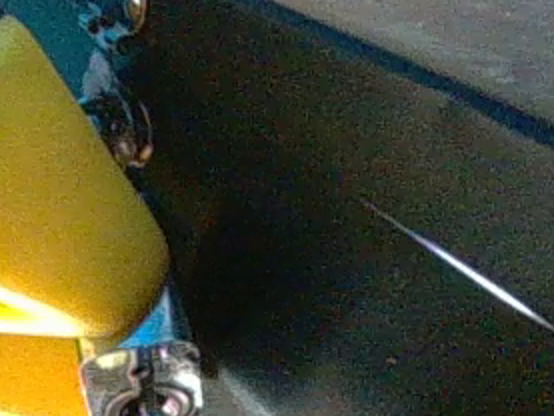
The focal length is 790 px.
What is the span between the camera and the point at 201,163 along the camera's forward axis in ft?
0.371

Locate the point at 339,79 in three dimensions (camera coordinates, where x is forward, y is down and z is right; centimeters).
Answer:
(8.7, -1.4, 0.6)

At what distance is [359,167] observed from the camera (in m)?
0.089

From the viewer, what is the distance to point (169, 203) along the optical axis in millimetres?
122

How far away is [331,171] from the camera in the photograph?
0.092 metres

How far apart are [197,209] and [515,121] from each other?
0.179ft

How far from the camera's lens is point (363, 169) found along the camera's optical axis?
0.088 metres

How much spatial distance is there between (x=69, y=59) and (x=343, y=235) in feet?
0.233

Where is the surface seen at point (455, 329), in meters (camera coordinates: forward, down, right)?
(0.084, 0.012, 0.018)

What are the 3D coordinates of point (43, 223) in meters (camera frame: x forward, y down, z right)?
(0.091, 0.002, -0.028)

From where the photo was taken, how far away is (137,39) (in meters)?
0.118

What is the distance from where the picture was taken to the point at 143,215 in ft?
0.324

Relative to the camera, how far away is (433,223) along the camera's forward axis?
0.271 feet

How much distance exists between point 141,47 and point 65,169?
1.23 inches

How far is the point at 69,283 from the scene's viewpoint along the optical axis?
0.091 metres

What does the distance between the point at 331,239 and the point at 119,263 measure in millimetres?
26
